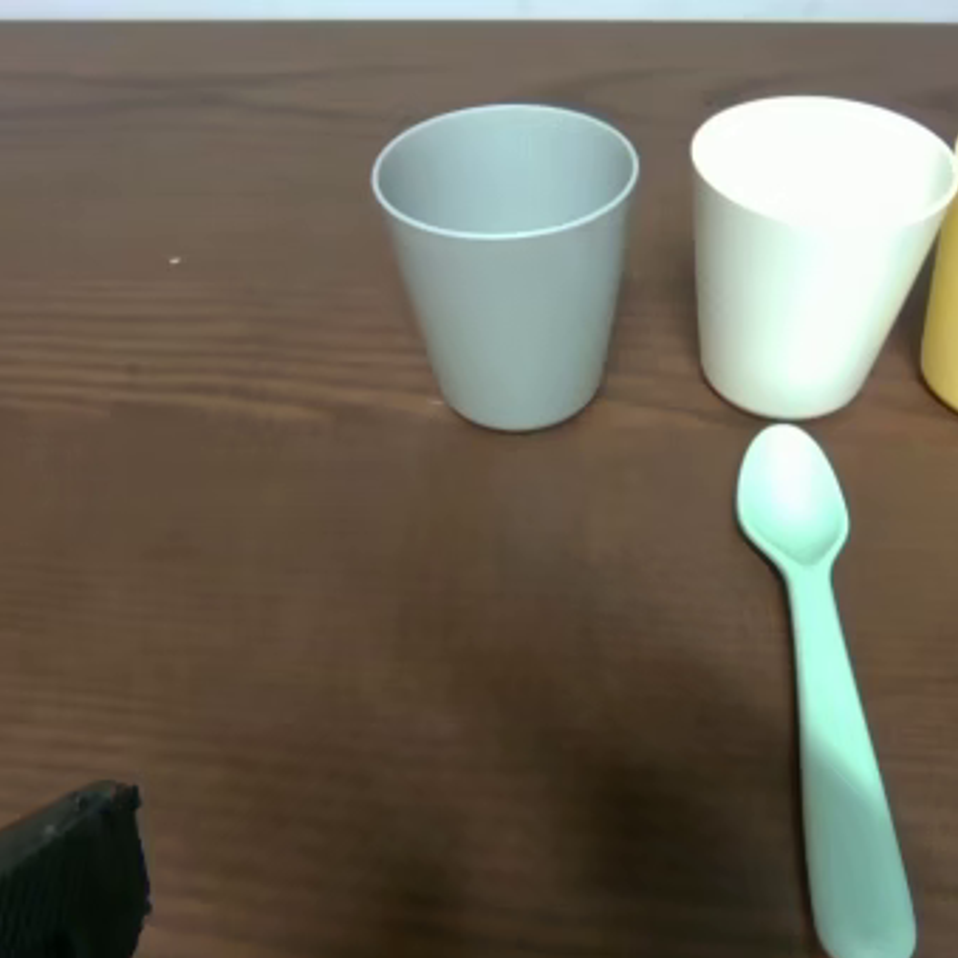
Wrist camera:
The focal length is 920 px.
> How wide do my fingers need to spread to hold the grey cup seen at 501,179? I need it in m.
0.067 m
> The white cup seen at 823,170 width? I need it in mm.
66 mm
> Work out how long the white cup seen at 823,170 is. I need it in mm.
99 mm
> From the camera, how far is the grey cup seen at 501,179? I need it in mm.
301 mm
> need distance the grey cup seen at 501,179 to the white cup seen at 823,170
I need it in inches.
4.2 in
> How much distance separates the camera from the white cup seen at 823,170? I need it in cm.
30.4 cm
